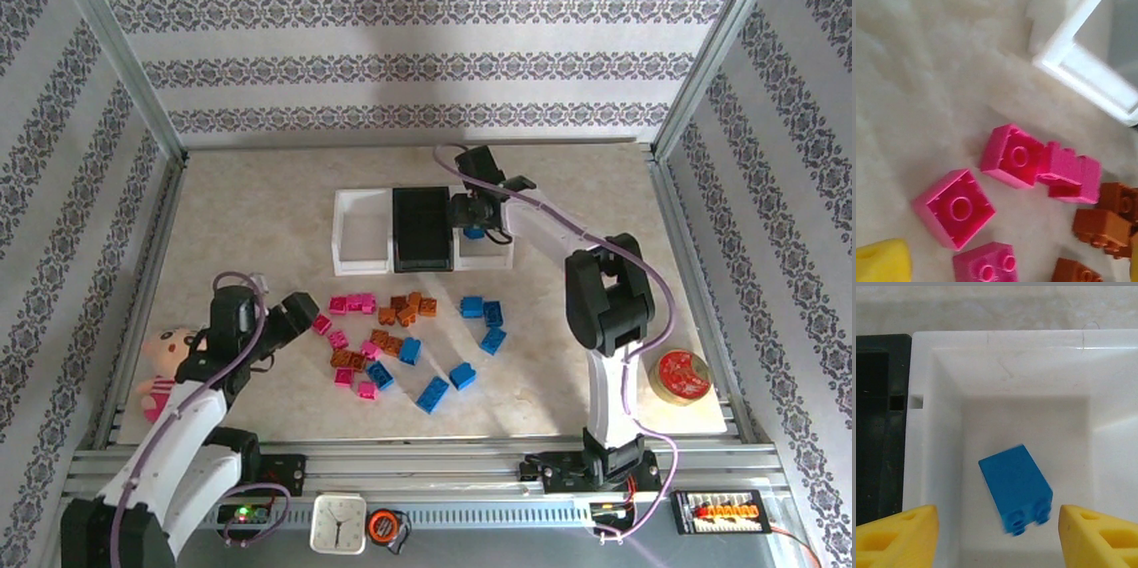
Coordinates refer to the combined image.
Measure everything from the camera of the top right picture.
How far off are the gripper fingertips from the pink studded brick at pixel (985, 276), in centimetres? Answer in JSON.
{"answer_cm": 9.1}
